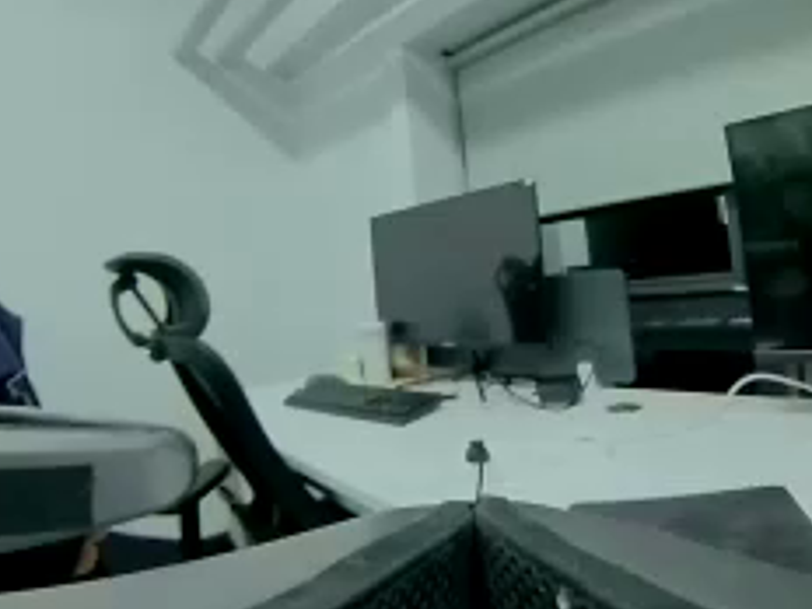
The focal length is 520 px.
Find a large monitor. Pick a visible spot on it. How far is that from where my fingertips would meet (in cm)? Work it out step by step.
Where the fingertips would meet: at (432, 495), depth ≈ 10.7 cm
Large monitor: at (460, 260), depth ≈ 122.8 cm
Ahead = object depth − fingertip depth = 122.8 − 10.7 = 112.1 cm
Right of the fingertips ≈ -0.4 cm
Down from the fingertips ≈ -2.4 cm
Distance = √(ahead² + right² + down²) = √(112.1² + (-0.4)² + (-2.4)²) = 112.1 cm
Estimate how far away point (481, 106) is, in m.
1.684
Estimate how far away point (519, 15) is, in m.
1.491
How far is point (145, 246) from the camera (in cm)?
174.0
